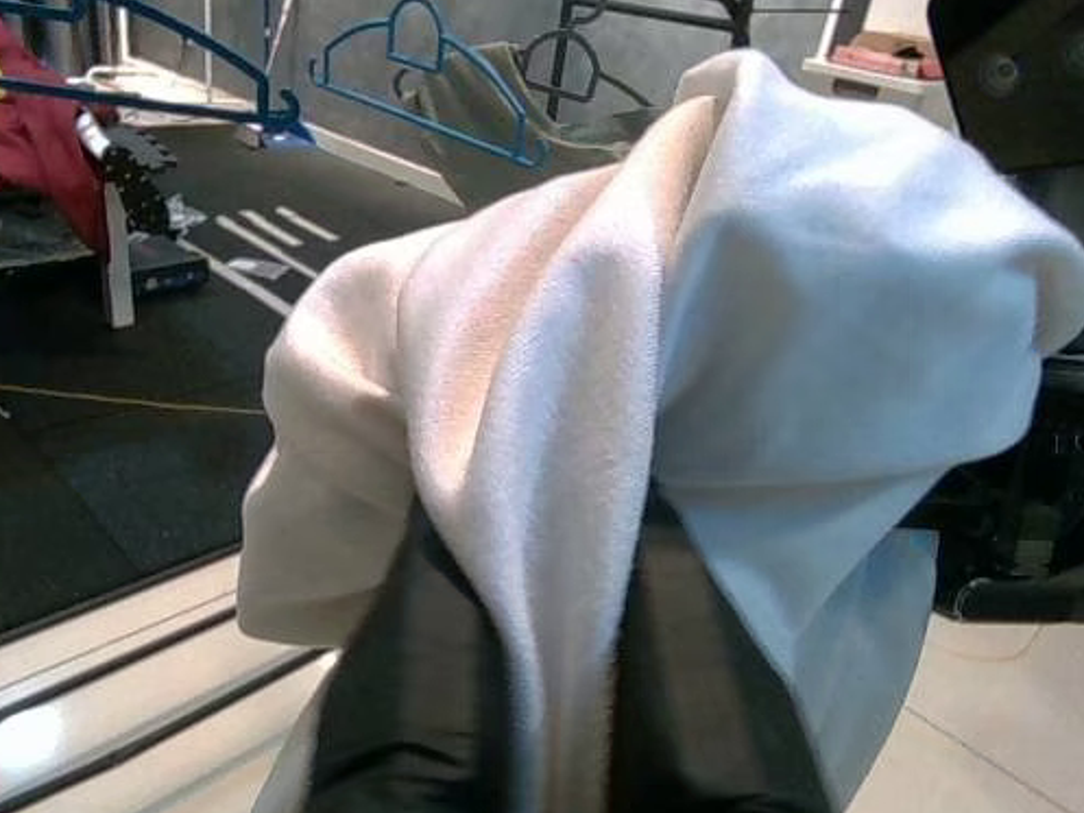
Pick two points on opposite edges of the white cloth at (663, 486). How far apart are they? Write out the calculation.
True span: about 11.2 cm
Edge pixels: (295, 310), (926, 613)
Apparent span = sqrt((926 - 295)^2 + (613 - 310)^2) = 700 px
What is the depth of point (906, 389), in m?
0.091
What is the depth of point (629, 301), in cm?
7.7
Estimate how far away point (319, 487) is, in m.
0.128
